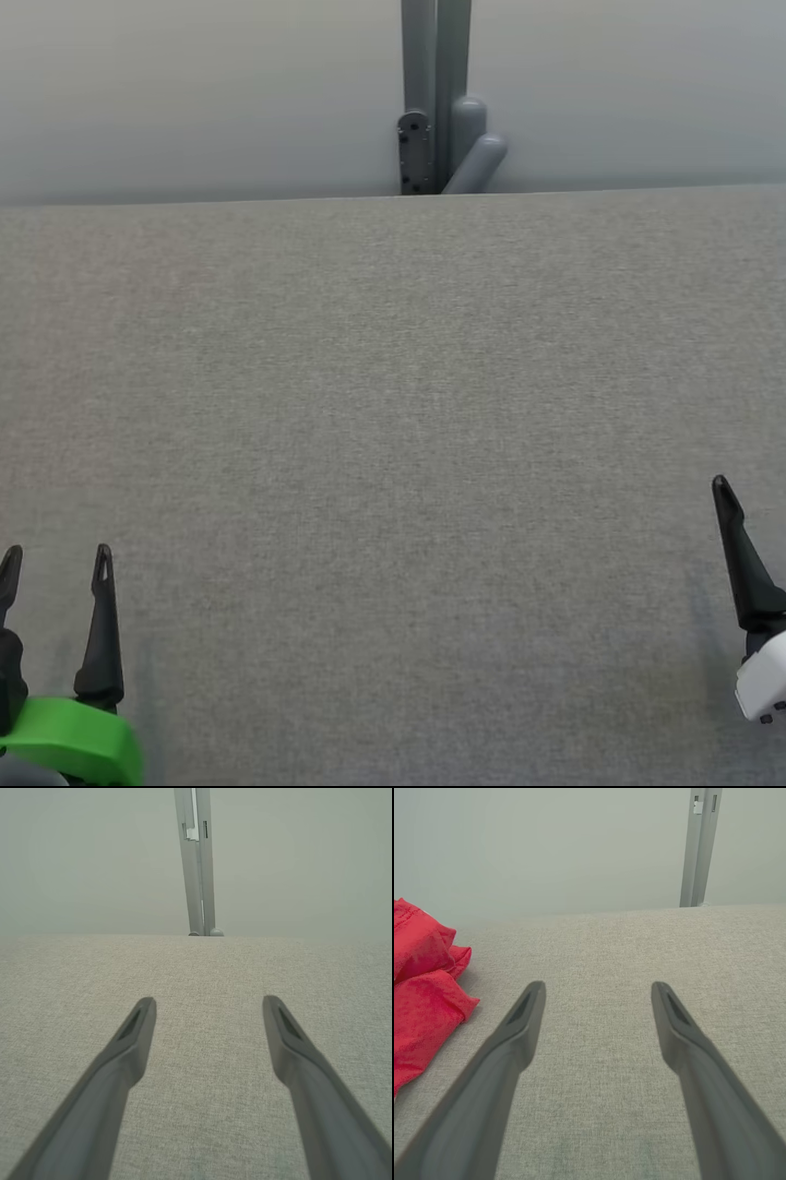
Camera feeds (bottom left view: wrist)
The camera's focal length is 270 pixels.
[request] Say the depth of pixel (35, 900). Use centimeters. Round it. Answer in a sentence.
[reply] In this image, the depth of pixel (35, 900) is roughly 80 centimeters.
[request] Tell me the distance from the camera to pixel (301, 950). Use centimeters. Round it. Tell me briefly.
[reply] The picture puts pixel (301, 950) at a depth of 36 centimeters.
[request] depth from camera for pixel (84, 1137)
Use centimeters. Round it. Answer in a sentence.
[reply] From where the picture was taken, pixel (84, 1137) is about 6 centimeters away.
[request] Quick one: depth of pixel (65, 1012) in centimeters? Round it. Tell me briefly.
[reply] The camera sees pixel (65, 1012) at a depth of 28 centimeters.
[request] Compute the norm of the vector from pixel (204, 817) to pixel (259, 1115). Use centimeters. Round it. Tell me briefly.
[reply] The estimated distance from pixel (259, 1115) to pixel (204, 817) is 62 centimeters.
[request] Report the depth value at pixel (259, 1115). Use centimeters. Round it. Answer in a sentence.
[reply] From the viewpoint of this photo, pixel (259, 1115) is 18 centimeters away.
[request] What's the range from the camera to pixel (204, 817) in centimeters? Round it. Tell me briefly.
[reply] The z-distance from the camera to pixel (204, 817) is 60 centimeters.
